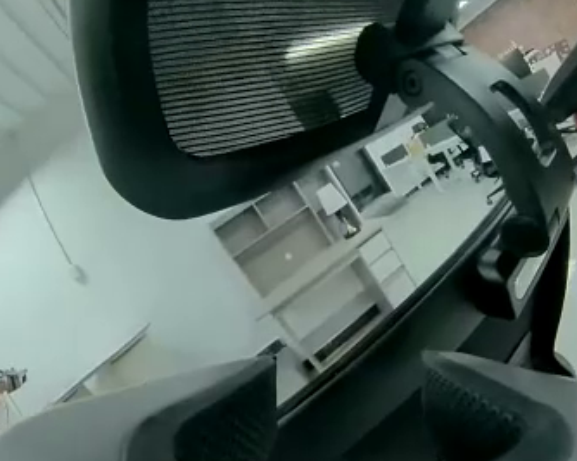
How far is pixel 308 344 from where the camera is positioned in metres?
1.731

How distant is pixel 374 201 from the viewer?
4995 millimetres

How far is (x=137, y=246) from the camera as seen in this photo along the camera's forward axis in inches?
67.30

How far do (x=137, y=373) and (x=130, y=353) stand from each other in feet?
0.391

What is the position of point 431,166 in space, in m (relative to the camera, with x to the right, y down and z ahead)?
(2.278, -1.077, 3.746)

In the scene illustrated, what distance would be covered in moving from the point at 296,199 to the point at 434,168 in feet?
10.608

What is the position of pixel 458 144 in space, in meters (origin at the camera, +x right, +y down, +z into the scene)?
(2.264, -1.224, 2.954)

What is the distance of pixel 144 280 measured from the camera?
5.609 ft

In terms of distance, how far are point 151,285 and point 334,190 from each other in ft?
4.499

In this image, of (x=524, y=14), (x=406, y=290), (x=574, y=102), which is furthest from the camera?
(x=524, y=14)

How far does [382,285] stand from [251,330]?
0.960 metres

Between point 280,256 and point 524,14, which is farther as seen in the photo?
point 524,14

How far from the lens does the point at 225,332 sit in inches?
69.67

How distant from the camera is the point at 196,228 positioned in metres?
1.762

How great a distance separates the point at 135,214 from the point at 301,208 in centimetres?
111.9

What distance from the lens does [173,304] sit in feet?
5.675

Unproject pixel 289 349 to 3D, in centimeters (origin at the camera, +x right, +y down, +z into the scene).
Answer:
(-1.8, 86.2, 181.2)

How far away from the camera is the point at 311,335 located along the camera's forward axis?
1.745m

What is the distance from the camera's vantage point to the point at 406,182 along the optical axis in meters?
4.805

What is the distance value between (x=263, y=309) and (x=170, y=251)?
2.467 ft

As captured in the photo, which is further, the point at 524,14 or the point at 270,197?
the point at 524,14

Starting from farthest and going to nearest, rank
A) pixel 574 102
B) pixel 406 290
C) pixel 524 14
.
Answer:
pixel 524 14
pixel 406 290
pixel 574 102

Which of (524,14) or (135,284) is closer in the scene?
(135,284)
